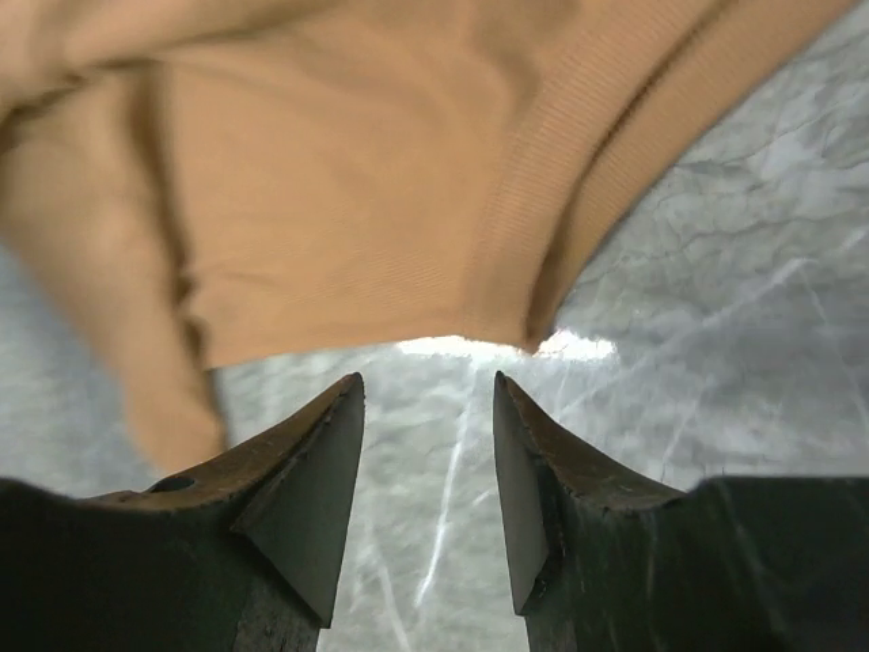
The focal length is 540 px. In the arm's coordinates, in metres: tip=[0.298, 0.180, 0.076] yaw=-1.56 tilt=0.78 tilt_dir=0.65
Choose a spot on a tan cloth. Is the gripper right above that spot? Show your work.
Tan cloth: pixel (246, 179)
Where the gripper would land: (511, 337)
Offset right in the image ≈ -0.128 m
Offset up in the image ≈ 0.056 m
Image right, in the arm's axes = (cos(yaw), sin(yaw)) = (cos(-1.56), sin(-1.56)) = (0.011, -1.000)
Image up, in the arm's axes = (-sin(yaw), cos(yaw)) = (1.000, 0.011)
Move = offset right × image right + offset up × image up = -0.128 × (0.011, -1.000) + 0.056 × (1.000, 0.011) = (0.055, 0.129) m
Goal = tip + move = (0.298, 0.180) + (0.055, 0.129) = (0.353, 0.309) m
Distance to move = √(0.055² + 0.129²) = 0.140 m
Lined up (within 0.02 m)? 0.140 ≥ 0.02, so no
